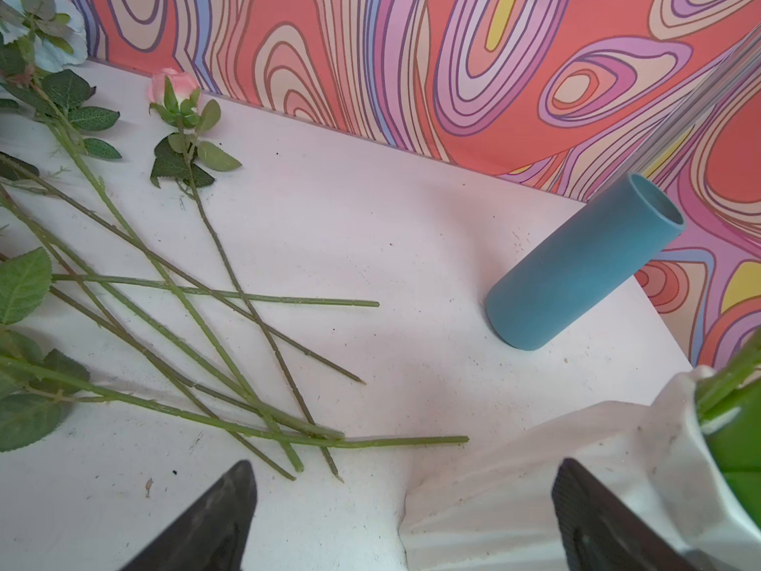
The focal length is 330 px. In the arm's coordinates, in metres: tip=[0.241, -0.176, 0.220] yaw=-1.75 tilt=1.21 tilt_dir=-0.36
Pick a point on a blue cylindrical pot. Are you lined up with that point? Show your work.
Blue cylindrical pot: pixel (606, 242)
Going straight down, the gripper lands at: (280, 547)
Offset right in the image ≈ 0.228 m
Offset up in the image ≈ 0.219 m
Image right, in the arm's axes = (cos(yaw), sin(yaw)) = (cos(-1.75), sin(-1.75)) = (-0.178, -0.984)
Image up, in the arm's axes = (-sin(yaw), cos(yaw)) = (0.984, -0.178)
Move = offset right · image right + offset up · image up = 0.228 · (-0.178, -0.984) + 0.219 · (0.984, -0.178) = (0.175, -0.263) m
Target = tip + move = (0.241, -0.176) + (0.175, -0.263) = (0.416, -0.439) m
Length of the move = √(0.175² + (-0.263)²) = 0.316 m
Lined up (within 0.02 m)? 0.316 ≥ 0.02, so no
